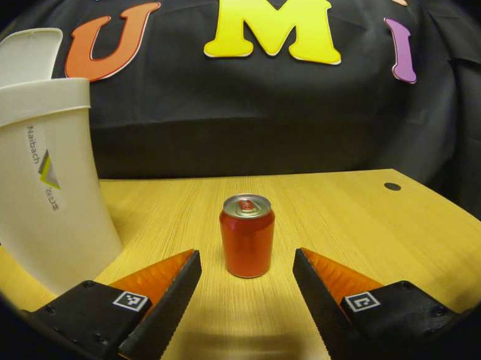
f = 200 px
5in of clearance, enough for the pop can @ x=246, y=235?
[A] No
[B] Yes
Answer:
[B]
